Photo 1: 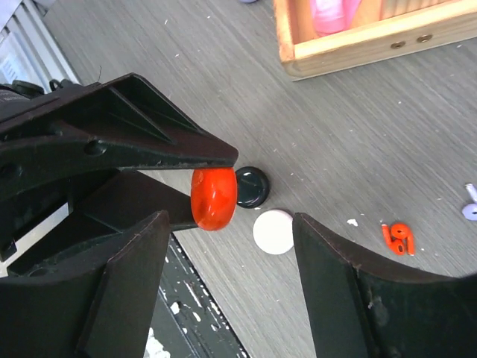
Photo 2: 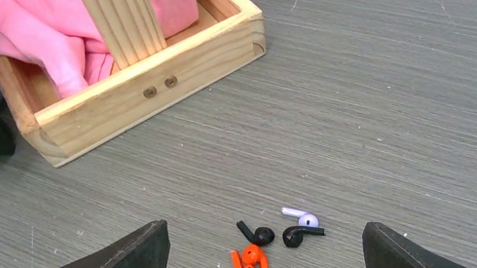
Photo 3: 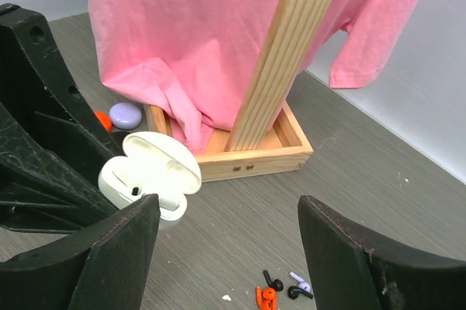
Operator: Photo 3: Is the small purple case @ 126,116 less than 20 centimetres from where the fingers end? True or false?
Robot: False
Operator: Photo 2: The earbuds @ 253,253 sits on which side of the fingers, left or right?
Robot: Left
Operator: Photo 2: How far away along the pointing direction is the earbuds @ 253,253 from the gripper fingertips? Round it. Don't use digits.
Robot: Six centimetres
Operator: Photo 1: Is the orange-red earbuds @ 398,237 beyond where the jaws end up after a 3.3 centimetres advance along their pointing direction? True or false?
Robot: True
